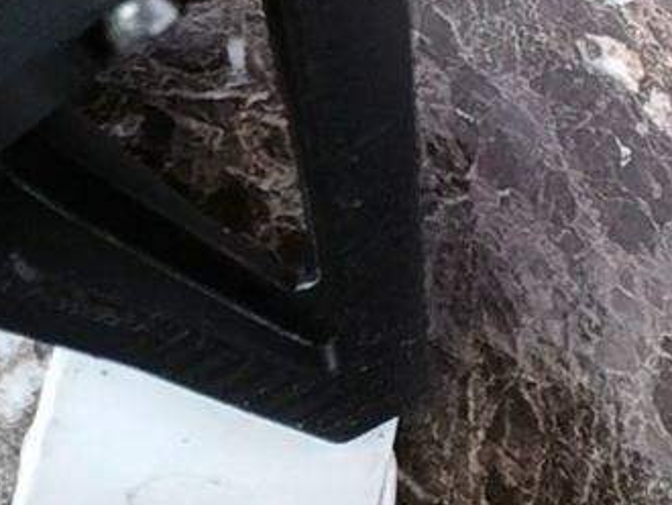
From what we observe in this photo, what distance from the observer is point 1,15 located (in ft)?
0.141

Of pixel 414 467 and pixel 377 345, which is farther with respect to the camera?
pixel 414 467

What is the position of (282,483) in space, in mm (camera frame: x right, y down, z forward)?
(-6, 31, 90)

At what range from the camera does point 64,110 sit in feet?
0.298

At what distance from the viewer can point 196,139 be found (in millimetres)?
126

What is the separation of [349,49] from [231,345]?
37 mm

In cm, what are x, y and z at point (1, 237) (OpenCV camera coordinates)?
(-3.2, -0.1, 6.1)

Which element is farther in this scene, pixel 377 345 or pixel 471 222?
pixel 471 222

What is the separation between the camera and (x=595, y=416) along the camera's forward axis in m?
0.120

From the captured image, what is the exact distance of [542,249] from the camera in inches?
5.04

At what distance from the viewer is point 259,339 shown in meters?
0.080

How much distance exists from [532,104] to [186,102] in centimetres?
6.9

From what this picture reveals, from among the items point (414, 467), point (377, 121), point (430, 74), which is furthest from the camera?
point (430, 74)

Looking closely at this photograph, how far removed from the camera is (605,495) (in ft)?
0.379

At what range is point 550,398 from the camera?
4.71 inches

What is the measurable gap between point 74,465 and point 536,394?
78mm

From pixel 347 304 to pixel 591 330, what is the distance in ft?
0.224

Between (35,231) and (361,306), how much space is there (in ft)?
0.116

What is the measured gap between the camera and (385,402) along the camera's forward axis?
9.0cm

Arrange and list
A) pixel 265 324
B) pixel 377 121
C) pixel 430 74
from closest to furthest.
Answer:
pixel 377 121
pixel 265 324
pixel 430 74

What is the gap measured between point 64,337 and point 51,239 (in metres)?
0.011

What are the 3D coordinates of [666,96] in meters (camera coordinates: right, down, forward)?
(0.075, -0.033, 0.143)

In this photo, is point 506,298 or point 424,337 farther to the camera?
point 506,298
